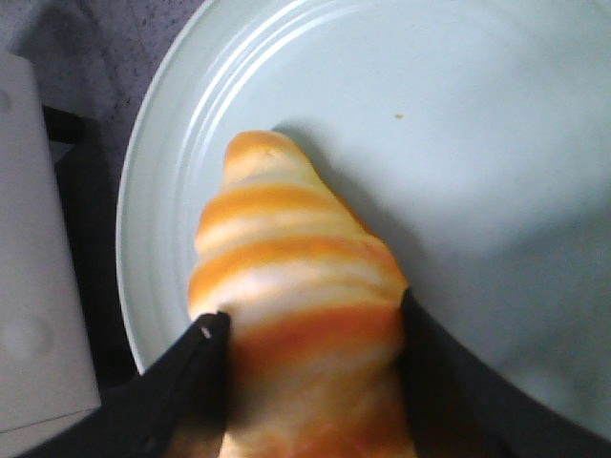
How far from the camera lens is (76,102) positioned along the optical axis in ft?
0.951

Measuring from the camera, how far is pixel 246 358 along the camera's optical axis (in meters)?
0.103

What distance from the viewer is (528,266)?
5.25 inches

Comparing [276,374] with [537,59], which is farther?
[537,59]

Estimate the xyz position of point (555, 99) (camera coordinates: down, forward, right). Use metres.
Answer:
(-0.032, 0.130, 0.069)

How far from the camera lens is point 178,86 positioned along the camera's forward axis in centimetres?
20.4

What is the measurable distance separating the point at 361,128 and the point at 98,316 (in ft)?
0.576

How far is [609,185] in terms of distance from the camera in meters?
0.119

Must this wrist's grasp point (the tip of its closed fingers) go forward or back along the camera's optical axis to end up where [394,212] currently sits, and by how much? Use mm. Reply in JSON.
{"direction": "forward", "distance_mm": 45}

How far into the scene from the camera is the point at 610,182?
0.389ft

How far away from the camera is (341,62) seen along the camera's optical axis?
0.175 meters

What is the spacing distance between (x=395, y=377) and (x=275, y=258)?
3.9 cm

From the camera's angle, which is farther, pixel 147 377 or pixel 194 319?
pixel 194 319

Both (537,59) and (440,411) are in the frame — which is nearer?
(440,411)

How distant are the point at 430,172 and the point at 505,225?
0.096ft

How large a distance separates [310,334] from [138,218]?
133mm

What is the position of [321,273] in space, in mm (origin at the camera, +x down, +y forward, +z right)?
(13, 109, 4)

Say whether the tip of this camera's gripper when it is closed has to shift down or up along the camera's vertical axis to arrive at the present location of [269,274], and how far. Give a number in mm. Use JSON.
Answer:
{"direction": "up", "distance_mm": 19}

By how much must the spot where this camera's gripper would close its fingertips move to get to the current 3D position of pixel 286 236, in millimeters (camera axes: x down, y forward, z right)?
(-27, 1, -7)

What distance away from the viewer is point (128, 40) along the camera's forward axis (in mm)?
266

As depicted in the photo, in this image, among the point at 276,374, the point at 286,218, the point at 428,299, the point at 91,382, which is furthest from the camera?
the point at 91,382

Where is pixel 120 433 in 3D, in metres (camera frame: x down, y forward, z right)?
(0.031, 0.068, -0.026)

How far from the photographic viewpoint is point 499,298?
0.452 feet

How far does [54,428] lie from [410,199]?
0.535 ft

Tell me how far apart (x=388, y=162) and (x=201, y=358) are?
0.099 meters

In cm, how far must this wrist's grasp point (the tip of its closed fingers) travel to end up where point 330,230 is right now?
2.9

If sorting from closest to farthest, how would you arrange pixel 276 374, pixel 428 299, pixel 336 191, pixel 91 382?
pixel 276 374 → pixel 428 299 → pixel 336 191 → pixel 91 382
